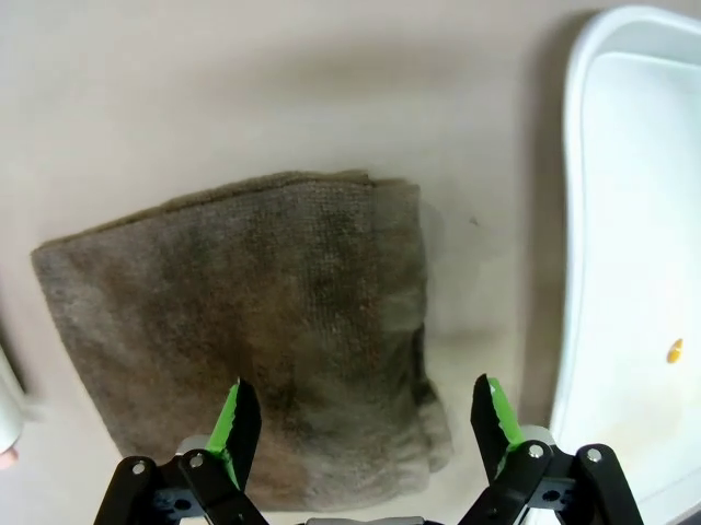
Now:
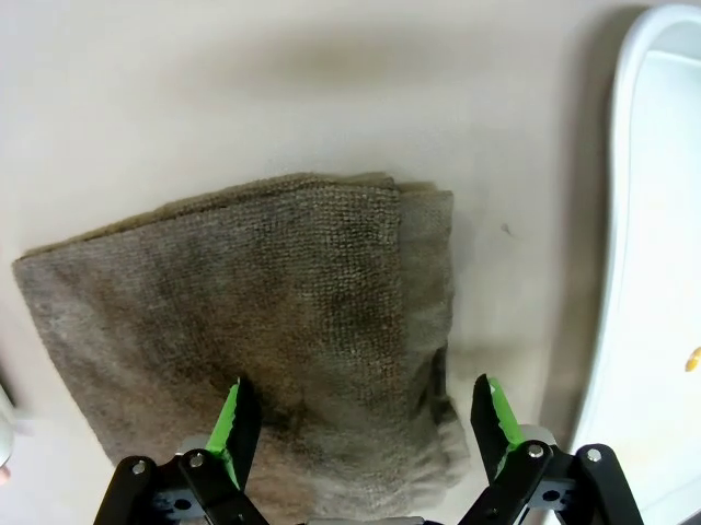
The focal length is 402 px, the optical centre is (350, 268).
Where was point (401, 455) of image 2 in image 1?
[383, 433]
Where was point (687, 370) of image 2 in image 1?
[669, 361]
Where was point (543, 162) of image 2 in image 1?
[508, 159]
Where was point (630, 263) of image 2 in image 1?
[599, 253]
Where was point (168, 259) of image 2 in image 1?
[171, 247]
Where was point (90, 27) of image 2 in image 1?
[104, 43]
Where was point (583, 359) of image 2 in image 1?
[558, 346]
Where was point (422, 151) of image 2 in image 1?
[395, 151]
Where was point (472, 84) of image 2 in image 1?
[440, 91]
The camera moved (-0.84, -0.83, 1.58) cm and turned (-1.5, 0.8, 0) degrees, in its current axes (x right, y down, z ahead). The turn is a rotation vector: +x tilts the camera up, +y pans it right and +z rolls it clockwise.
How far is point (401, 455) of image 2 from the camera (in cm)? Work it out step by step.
In image 1: (383, 433)
Lens distortion: too large to triangulate
Estimated depth ≈ 14.6 cm
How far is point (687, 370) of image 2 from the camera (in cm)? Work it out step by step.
In image 1: (669, 361)
Lens distortion: too large to triangulate
Estimated depth ≈ 16.3 cm
